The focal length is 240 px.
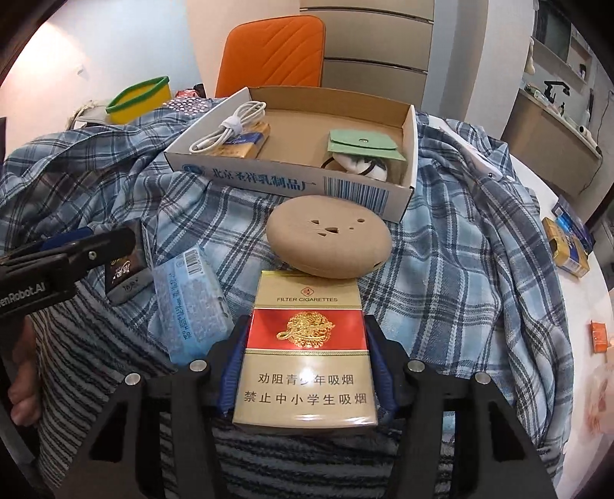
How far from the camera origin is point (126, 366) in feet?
0.320

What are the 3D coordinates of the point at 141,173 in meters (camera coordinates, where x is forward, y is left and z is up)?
(0.213, 0.194, 0.101)

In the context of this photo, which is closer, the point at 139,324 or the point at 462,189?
the point at 139,324

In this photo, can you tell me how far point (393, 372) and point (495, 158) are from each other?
1.071 ft

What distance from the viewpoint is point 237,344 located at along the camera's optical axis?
0.091 metres

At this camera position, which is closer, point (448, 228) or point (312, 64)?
point (448, 228)

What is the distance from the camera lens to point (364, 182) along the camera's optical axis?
0.514 feet

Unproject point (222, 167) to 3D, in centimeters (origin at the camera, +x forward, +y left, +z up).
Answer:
(18.9, 7.5, 8.1)

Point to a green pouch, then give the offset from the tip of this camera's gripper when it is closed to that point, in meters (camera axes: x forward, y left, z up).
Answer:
(360,144), offset (0.069, -0.049, 0.143)

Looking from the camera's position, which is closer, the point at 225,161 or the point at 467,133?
the point at 225,161

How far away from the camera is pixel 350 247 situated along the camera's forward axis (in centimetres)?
12.3

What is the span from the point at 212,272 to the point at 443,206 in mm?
195

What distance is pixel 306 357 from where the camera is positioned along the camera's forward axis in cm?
9.2

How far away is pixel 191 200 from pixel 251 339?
14.9 centimetres

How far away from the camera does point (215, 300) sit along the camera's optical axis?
129 millimetres

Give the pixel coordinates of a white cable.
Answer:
(230,129)

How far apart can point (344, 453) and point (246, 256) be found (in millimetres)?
141

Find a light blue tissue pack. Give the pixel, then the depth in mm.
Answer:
(192, 304), 124 mm

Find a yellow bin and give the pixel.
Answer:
(140, 98)

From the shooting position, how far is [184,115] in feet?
1.021

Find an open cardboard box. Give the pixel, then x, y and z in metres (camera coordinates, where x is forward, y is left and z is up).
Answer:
[291,180], at (0.177, 0.012, 0.061)

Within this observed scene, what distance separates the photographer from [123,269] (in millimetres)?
140
